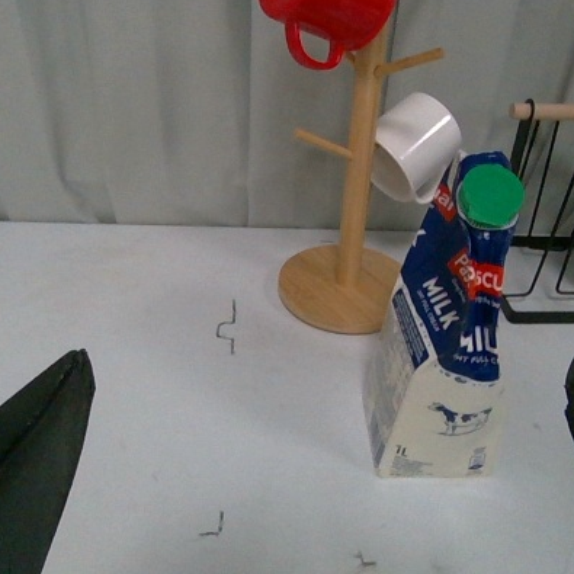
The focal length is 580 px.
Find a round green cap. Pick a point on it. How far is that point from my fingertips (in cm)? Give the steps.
Where the fingertips would meet: at (316, 356), depth ≈ 10.2 cm
Round green cap: at (490, 196), depth ≈ 28.1 cm
Forward = object depth − fingertip depth = 28.1 − 10.2 = 17.9 cm
Right of the fingertips ≈ 10.0 cm
Down from the fingertips ≈ -3.9 cm
Total distance = √(forward² + right² + down²) = √(17.9² + 10.0² + (-3.9)²) = 20.9 cm
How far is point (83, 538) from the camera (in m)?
0.34
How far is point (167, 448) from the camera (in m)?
0.39
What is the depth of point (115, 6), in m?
0.48
